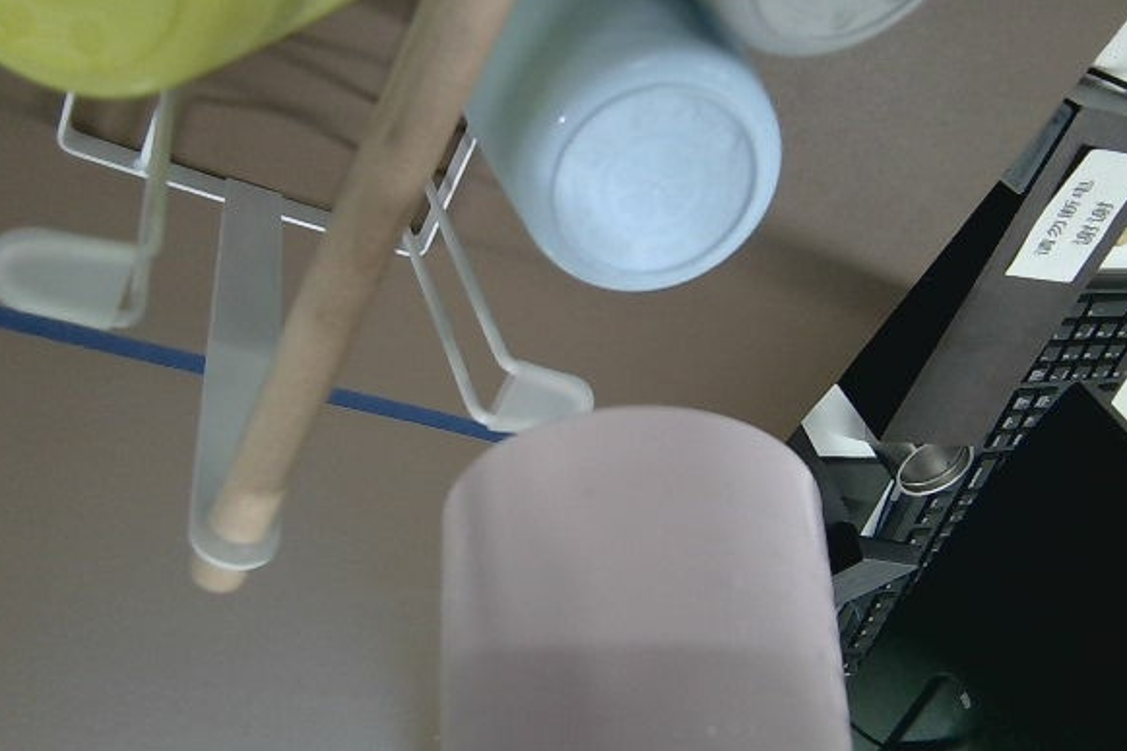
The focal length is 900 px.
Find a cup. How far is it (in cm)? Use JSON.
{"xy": [644, 647], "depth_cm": 10.8}
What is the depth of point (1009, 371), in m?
0.55
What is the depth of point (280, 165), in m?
0.33
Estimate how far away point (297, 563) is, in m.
0.46
